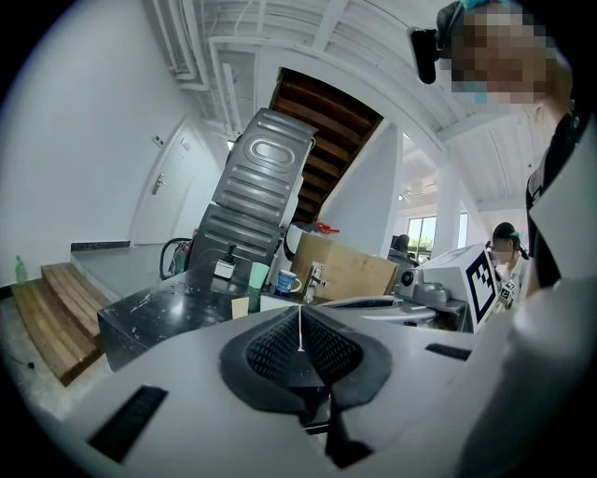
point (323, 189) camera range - 2122mm
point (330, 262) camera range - 687mm
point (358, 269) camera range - 725mm
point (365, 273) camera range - 737mm
